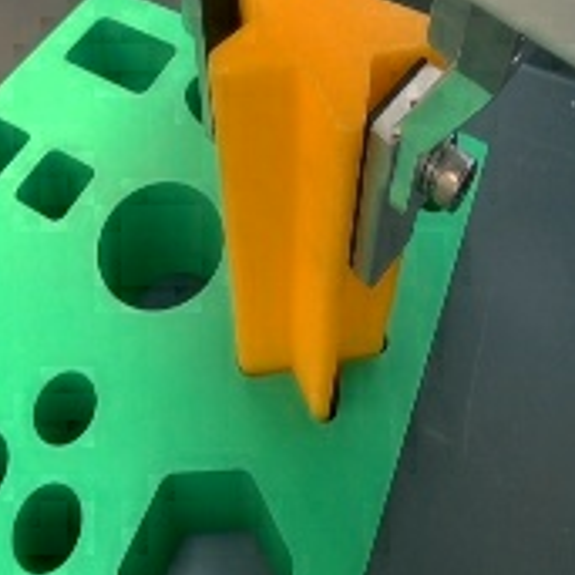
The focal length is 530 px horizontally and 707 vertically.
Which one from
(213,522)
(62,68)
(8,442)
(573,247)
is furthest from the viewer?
(573,247)

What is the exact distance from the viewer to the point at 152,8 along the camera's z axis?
29.3 cm

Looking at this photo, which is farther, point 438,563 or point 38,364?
point 438,563

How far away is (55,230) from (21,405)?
0.062 meters

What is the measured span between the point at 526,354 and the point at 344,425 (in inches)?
4.89

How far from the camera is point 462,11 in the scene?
0.290 ft

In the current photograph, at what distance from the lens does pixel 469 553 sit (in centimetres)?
21.6

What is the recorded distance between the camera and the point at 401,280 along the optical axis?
0.699 ft

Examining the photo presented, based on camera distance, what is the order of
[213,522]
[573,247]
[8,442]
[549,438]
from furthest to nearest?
[573,247]
[549,438]
[213,522]
[8,442]

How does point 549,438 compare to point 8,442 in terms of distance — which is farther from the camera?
point 549,438

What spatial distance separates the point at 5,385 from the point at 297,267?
0.375 ft

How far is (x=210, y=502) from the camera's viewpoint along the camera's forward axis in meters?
0.192

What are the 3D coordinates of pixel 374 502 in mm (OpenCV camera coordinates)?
(28, 53, 172)

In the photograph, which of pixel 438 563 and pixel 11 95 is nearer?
pixel 438 563

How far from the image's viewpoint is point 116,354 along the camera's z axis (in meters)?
0.194

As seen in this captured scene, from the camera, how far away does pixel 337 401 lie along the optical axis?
18.7cm

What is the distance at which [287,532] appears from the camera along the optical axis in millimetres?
167

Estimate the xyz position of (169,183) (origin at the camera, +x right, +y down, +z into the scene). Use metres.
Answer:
(-0.053, -0.035, 0.234)

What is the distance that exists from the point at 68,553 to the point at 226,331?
8.4 centimetres

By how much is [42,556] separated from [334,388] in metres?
0.112

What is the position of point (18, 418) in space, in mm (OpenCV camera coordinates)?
(-94, 35, 181)

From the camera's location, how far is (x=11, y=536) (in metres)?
0.162

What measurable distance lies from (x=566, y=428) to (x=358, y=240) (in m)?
0.168
